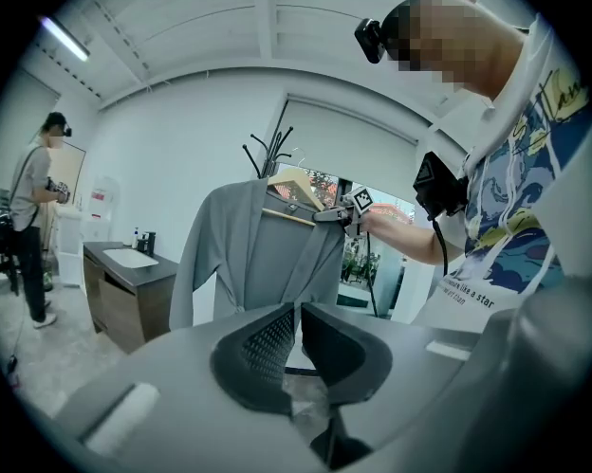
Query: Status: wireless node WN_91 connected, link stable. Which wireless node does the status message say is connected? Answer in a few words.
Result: WN_91
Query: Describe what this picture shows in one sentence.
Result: Seen past a gripper's dark jaws, a person in a patterned shirt holds up a grey garment on a hanger in a white room, while another person stands in the background on the left.
Query: How far from the camera would you say the point at 305,252 is in cm? Round it. Say it as you would aloud.
Result: Forty-five centimetres
Query: Give the range difference of the point at 361,143 relative to the point at 277,230. (in cm) Round it. Say it as you would aloud.
Result: Seventy-five centimetres
Query: Which is at a greater distance from the camera, the point at 408,317 or the point at 229,263?
Result: The point at 408,317
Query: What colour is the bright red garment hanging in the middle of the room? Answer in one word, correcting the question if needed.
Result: Grey
Query: Depth to the robe at 260,268, please. (in cm) Round it. Say it as you would aloud.
Result: Forty-one centimetres
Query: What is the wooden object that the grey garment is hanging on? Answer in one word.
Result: Hanger
